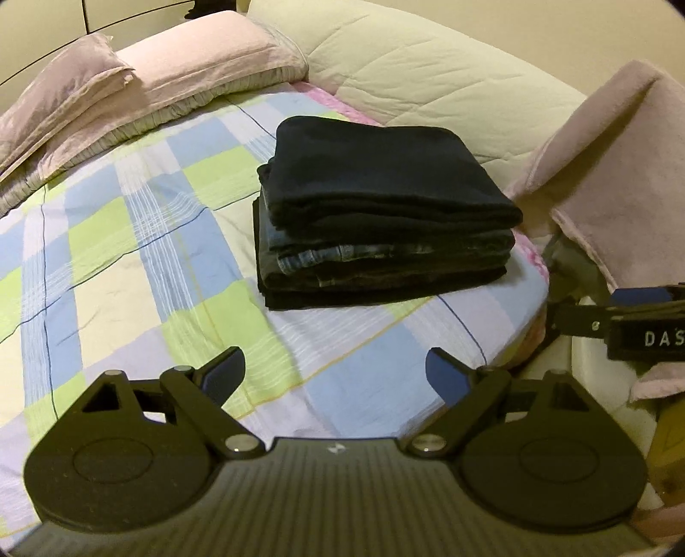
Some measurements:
### how far away is the spot at (295, 285) from the camera in this shot
Measure in inches. Number only.
15.5

### Find the depth of the bed at pixel (128, 257). Measure in inches. Number only.
17.1

### How far into the scene is the spot at (562, 439), counting from the camera, in inches? Number only.
2.1

### Find the depth of the spot at (438, 366). Measure in inches. Number only.
4.9

### Tell me: the spot at (170, 394) or the spot at (457, 64), which is nearer the camera?
spot at (170, 394)

### What distance separates the bed at pixel (128, 257) from the spot at (562, 439), in inches? Number only.
21.8

